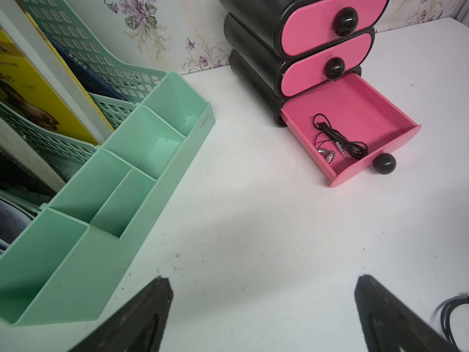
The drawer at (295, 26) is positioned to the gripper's right.
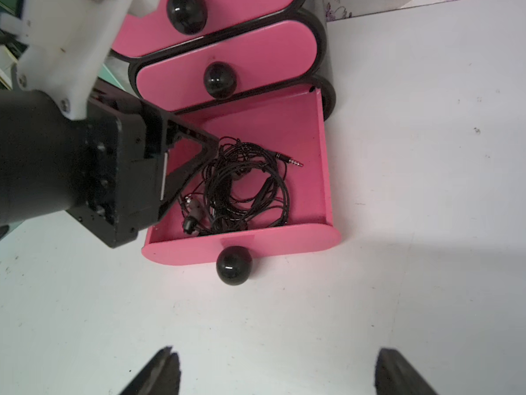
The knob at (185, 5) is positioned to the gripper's left.
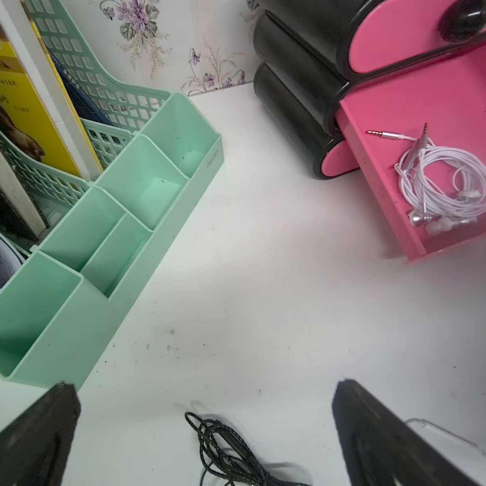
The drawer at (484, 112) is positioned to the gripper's right.
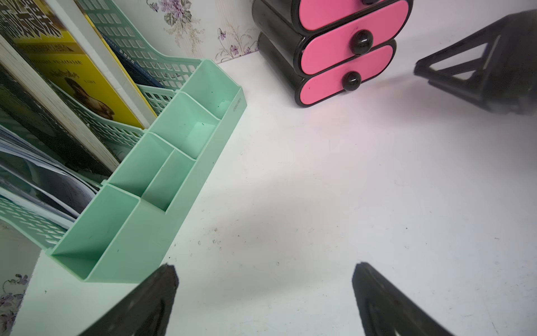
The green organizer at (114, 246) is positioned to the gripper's left.
